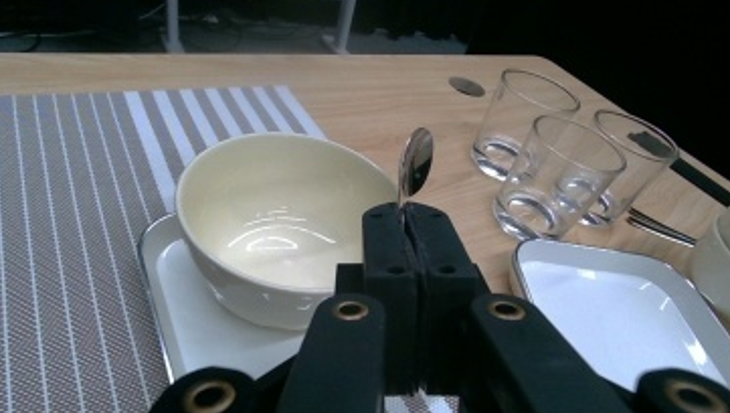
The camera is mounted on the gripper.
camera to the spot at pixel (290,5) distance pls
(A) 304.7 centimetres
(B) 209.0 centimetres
B
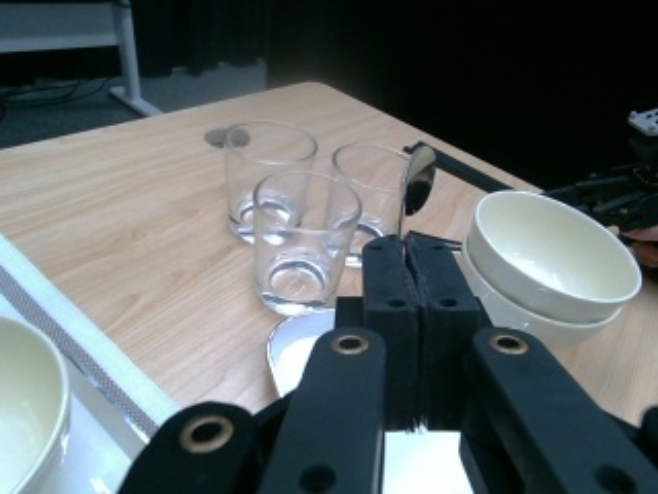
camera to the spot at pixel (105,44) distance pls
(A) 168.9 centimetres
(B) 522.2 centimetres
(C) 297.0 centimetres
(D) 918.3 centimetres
A
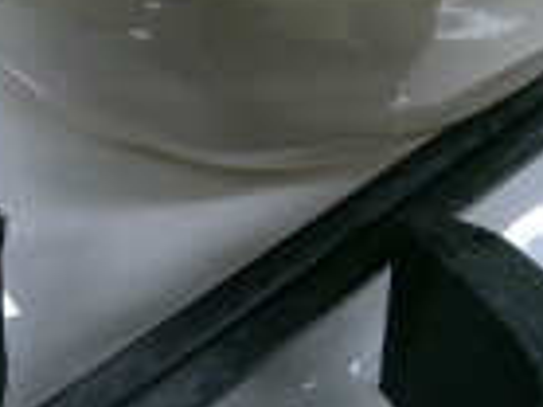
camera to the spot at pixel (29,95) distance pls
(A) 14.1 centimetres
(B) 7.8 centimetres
A
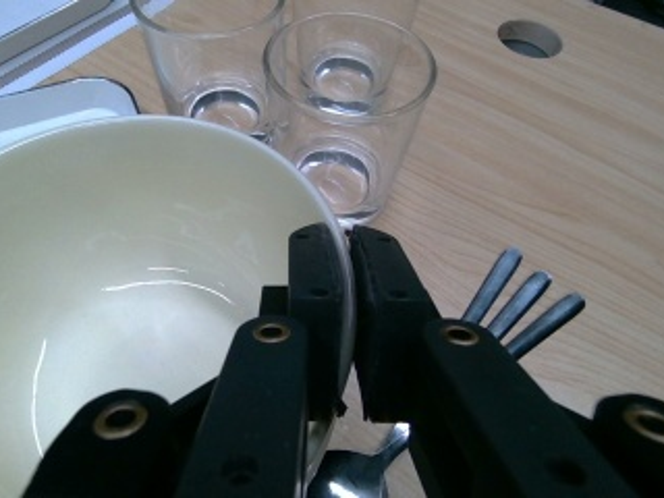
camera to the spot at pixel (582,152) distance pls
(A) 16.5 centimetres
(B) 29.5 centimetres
B
